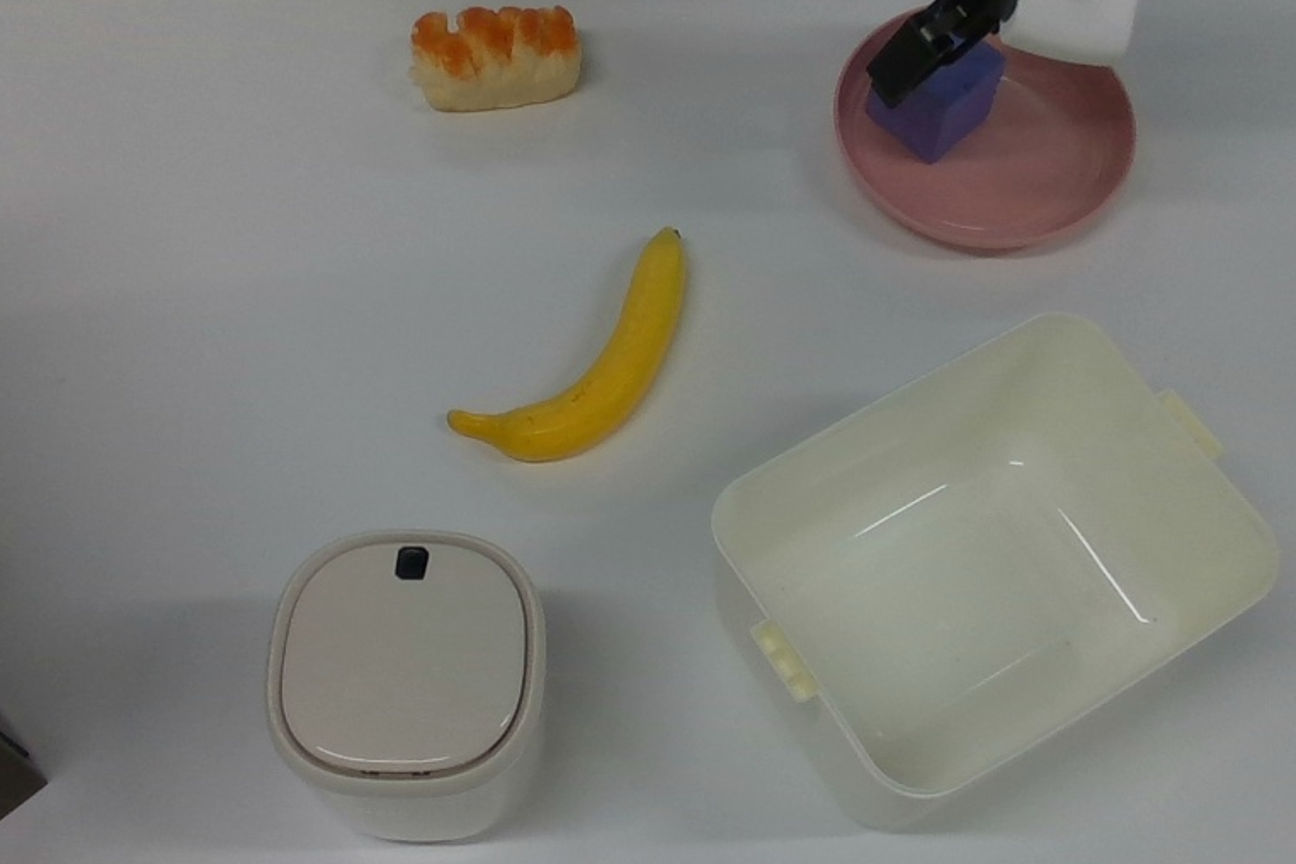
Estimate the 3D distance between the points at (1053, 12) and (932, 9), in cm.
13.9
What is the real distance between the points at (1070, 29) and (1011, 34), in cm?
3.0
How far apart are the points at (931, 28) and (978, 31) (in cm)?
4.2
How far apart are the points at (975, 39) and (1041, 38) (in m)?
0.122
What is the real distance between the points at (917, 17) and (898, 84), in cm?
4.6
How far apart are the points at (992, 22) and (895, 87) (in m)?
0.065
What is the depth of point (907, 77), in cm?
88.8
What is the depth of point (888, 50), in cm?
88.6
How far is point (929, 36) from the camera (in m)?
0.861
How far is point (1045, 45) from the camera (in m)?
0.775
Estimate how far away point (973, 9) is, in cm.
85.7
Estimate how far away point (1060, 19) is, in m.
0.770
